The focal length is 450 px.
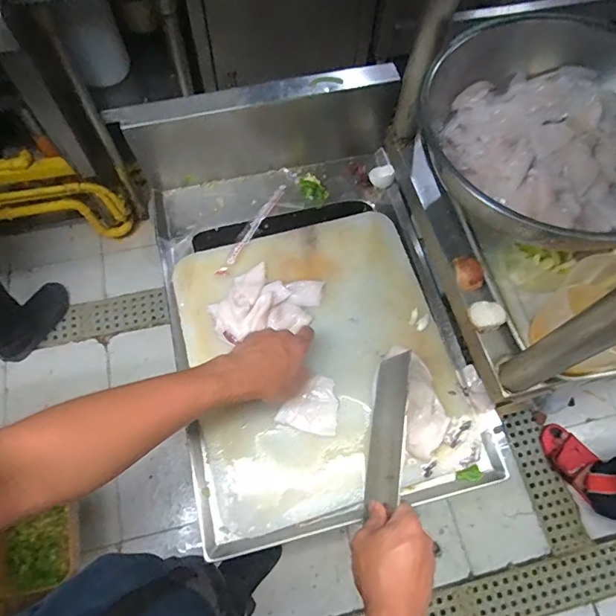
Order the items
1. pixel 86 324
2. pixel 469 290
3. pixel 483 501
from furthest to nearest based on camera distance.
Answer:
pixel 86 324 → pixel 483 501 → pixel 469 290

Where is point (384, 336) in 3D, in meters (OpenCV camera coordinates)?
(0.107, 0.040, 0.640)

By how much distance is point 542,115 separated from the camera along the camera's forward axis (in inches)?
20.55

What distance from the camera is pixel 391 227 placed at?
0.69 metres

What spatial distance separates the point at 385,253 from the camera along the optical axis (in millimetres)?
676

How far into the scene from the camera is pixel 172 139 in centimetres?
66.0

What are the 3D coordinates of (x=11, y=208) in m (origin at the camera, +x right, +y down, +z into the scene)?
(-0.863, -0.289, 1.324)

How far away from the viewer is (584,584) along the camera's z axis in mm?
1199

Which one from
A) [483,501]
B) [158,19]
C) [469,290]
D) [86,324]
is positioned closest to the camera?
[469,290]

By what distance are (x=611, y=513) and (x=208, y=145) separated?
1305 mm

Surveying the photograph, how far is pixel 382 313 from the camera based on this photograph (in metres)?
0.65

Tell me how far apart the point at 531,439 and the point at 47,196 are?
1.57 meters

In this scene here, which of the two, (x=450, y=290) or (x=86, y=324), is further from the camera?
(x=86, y=324)

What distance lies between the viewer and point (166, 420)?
42.8 centimetres

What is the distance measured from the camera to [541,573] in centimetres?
121.9

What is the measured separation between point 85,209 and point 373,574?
1.34 metres

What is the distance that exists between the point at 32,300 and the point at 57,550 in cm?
75.9

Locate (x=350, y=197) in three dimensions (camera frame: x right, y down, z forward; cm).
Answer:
(7.0, -18.3, 75.3)

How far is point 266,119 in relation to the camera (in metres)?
0.71

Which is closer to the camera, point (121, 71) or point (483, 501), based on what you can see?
point (121, 71)

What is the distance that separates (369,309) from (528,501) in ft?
3.19

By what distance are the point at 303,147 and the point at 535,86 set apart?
0.35 metres

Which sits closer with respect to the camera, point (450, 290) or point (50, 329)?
point (450, 290)
